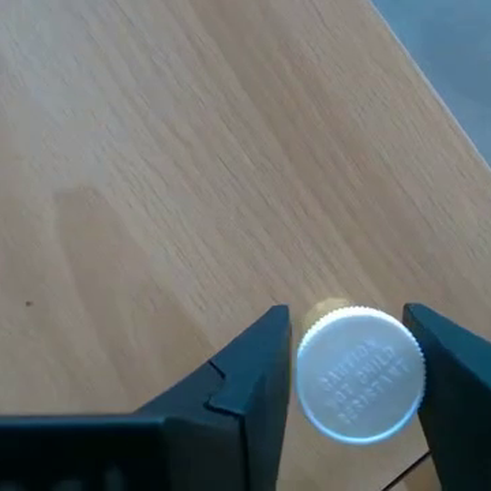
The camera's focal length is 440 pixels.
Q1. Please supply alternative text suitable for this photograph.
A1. A black gripper with its jaws on either side of a white-capped container above a wood-grain surface.

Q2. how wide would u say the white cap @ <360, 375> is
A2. roughly 26 mm

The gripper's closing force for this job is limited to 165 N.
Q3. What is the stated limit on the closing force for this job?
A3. 165 N

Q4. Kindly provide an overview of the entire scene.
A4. A black two-jaw gripper is positioned around a container with a round white cap that bears raised lettering and a ridged edge. Beneath it is a light brown wood-grain surface, and a grey-blue area is visible beyond its edge in the upper right corner.

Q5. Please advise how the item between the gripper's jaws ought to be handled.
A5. Grip it gently and evenly by its sides, keeping it upright so that it does not slip or tip over.

